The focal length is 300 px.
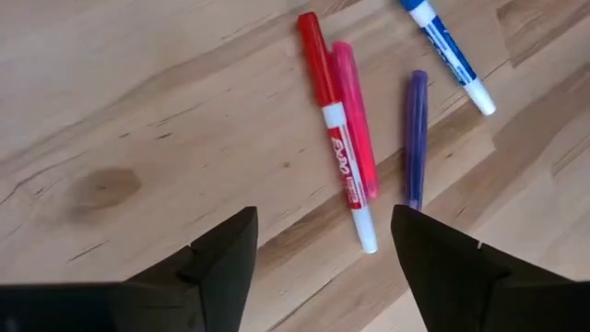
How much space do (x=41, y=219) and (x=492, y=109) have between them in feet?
0.85

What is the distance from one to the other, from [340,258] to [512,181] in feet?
0.51

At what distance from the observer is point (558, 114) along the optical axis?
0.24 m

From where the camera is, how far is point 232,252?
77mm

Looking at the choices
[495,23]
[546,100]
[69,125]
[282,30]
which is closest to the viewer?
[69,125]

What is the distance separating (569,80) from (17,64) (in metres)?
0.36

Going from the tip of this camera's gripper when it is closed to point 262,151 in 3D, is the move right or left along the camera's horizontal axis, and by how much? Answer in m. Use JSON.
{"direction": "left", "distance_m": 0.030}

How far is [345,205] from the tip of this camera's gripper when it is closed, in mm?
69

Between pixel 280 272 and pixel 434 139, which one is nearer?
pixel 280 272

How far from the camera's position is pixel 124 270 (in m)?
0.14

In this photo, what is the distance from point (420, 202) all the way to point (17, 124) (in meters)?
0.20

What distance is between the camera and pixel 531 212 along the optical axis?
0.793 feet

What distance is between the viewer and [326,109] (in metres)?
0.16

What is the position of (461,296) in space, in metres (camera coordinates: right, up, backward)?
(0.037, -0.030, -0.068)

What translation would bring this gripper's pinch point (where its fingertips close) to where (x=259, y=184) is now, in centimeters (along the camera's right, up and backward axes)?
(-3.2, 0.9, -4.6)

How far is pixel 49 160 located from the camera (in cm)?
12.1

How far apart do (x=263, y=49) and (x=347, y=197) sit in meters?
0.09

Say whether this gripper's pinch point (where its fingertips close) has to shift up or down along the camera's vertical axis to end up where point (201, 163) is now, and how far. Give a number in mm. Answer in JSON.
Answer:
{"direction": "up", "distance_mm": 20}

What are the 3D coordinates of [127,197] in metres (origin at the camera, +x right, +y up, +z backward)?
(-0.077, -0.014, -0.133)

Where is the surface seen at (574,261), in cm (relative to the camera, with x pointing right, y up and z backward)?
(25.1, -8.7, -27.1)

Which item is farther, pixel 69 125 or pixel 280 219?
pixel 280 219

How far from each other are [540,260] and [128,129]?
1.051 feet

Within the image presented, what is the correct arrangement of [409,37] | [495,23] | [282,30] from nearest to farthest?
[282,30] → [409,37] → [495,23]

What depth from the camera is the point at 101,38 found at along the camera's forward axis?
0.12 meters

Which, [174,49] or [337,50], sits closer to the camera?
[174,49]

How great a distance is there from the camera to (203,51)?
139mm

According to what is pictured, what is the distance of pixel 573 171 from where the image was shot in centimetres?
25.8
